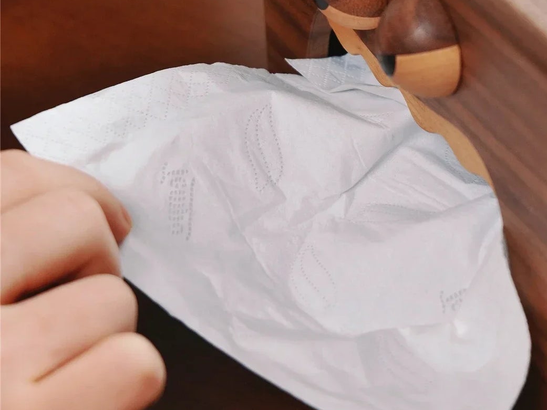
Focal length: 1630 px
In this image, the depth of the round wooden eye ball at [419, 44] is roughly 16 inches.
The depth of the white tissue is 18 inches.
